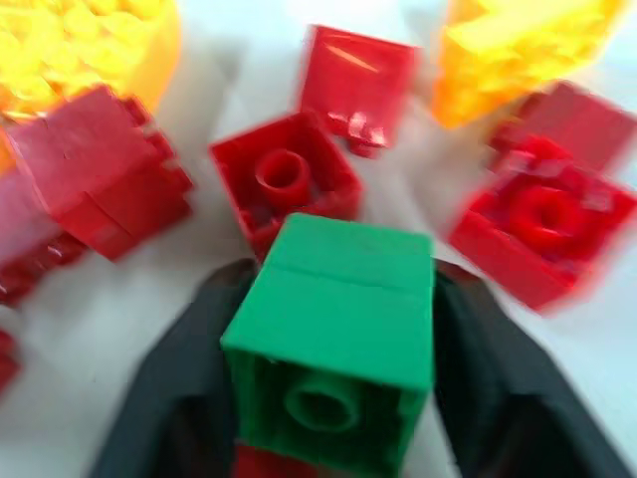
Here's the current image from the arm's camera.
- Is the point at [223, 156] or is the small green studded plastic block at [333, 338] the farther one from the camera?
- The point at [223, 156]
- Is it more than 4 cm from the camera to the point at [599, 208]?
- Yes
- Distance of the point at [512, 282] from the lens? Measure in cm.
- Approximately 10.1 cm
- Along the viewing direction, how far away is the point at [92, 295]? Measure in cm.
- Approximately 11.3 cm
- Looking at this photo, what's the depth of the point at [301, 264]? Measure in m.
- Approximately 0.076 m
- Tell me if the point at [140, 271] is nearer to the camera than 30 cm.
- Yes
